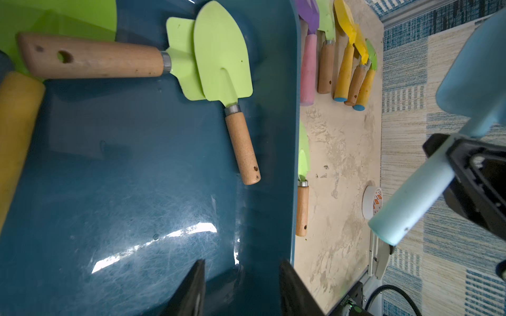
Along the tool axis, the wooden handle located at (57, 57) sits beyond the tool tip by 2.1 inches.
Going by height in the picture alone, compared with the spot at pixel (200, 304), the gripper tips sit higher.
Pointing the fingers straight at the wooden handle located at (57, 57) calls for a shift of 4.3 inches left and 3.5 inches up.
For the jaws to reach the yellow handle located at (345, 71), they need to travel 8.2 inches right, 2.5 inches up and 13.2 inches forward.
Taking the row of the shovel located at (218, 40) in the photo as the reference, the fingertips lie below it.
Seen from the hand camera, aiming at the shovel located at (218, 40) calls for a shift up.
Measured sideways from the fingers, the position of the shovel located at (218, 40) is 1.1 inches left.
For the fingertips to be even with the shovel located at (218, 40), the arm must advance 6.0 inches.
